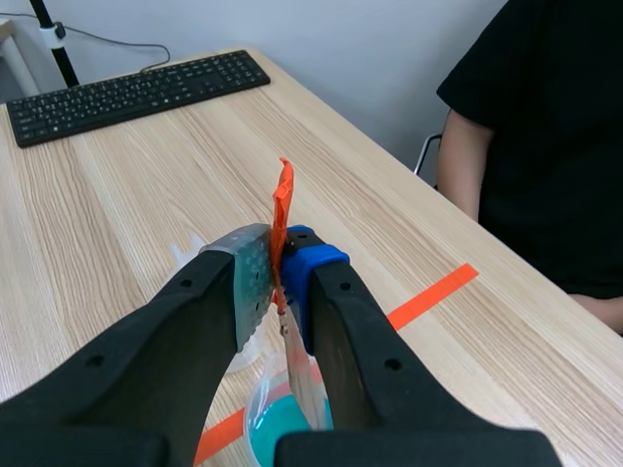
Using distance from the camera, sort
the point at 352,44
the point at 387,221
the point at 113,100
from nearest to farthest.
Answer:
the point at 387,221, the point at 113,100, the point at 352,44

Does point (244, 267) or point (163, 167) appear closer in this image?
point (244, 267)

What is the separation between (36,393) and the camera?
0.188 feet

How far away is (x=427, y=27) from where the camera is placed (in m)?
0.760

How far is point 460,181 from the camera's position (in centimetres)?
65.3

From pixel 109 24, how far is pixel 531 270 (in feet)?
3.052

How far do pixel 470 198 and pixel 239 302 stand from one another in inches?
23.98

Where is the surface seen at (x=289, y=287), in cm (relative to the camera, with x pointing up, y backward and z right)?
(-1.6, -11.6, -0.6)

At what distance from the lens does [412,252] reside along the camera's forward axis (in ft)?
1.589

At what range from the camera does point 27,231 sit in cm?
48.3

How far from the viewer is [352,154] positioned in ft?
1.998

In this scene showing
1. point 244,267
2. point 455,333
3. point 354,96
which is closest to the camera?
point 244,267

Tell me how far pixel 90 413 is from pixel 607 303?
715mm

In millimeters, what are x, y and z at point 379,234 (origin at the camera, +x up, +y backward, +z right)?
(-1, -502, 86)

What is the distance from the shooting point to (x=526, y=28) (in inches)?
21.51

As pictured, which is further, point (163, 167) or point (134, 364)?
point (163, 167)

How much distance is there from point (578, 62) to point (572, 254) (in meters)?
0.273

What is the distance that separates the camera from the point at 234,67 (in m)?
0.744

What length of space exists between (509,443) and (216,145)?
61.3 cm

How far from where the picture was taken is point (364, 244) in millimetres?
491

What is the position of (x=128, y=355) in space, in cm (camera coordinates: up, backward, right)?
(-2.0, -6.5, -3.1)

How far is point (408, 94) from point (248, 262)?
85.4 centimetres
